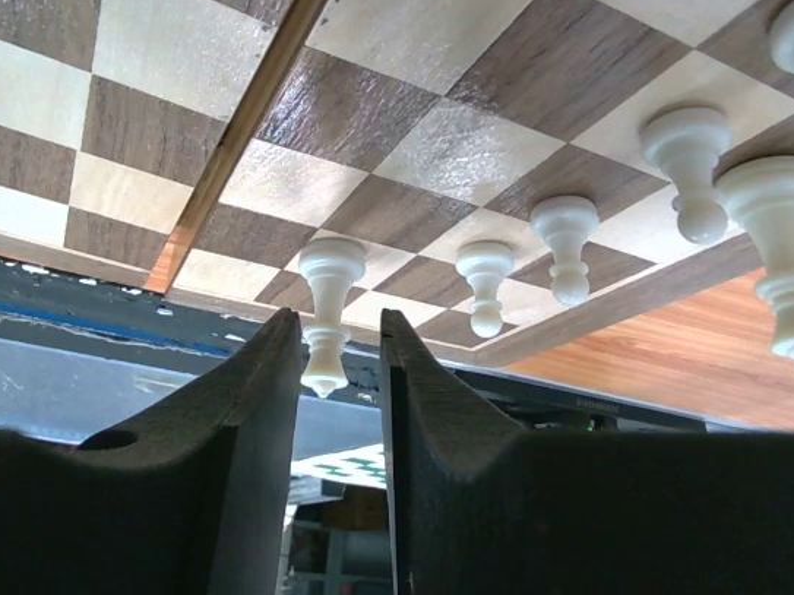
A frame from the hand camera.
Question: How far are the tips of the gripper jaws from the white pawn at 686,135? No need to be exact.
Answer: about 8 centimeters

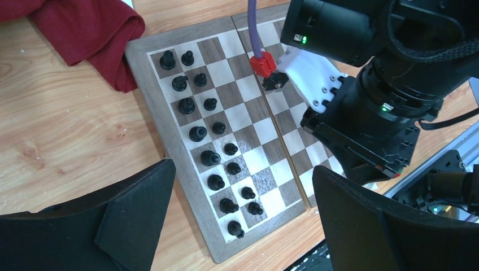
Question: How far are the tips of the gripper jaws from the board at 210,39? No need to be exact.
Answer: about 22 centimeters

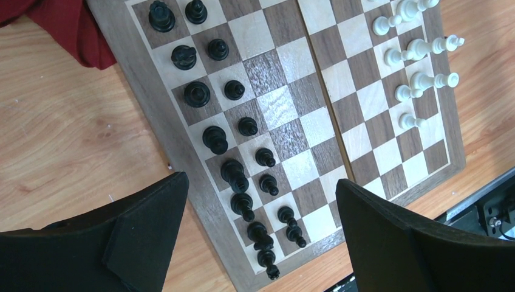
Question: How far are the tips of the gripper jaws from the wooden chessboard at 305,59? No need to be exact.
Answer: about 12 centimeters

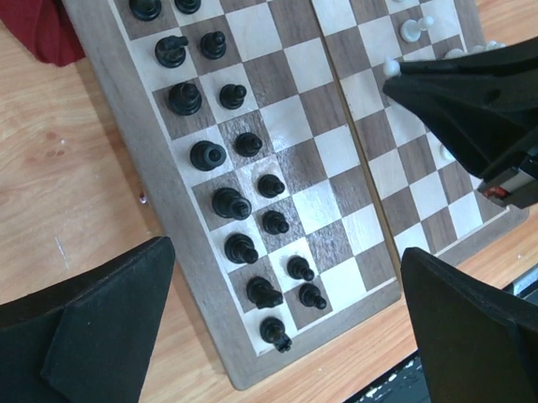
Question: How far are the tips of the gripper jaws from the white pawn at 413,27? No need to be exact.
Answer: about 22 centimeters

